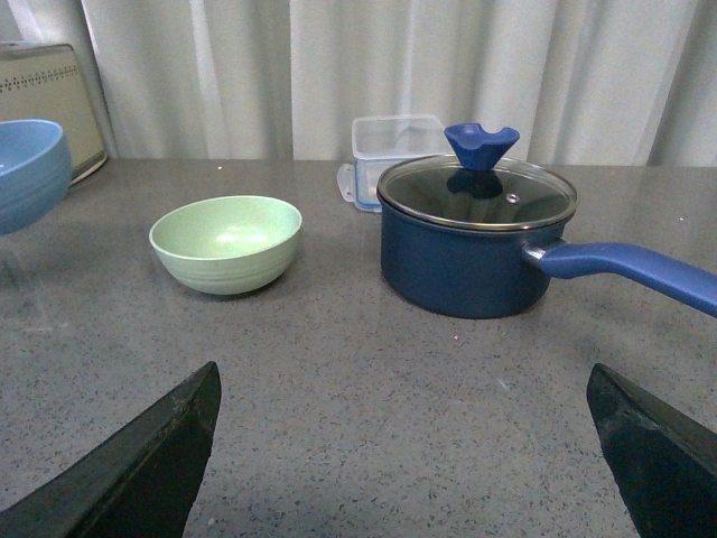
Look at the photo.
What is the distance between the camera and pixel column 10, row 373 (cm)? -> About 31.7 centimeters.
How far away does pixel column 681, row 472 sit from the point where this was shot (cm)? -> About 7.4 centimeters.
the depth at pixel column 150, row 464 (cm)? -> About 7.2 centimeters.
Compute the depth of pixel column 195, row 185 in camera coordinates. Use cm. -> About 64.5 centimeters.
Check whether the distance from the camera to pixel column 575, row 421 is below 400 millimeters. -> Yes.
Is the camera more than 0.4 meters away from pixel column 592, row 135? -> Yes.
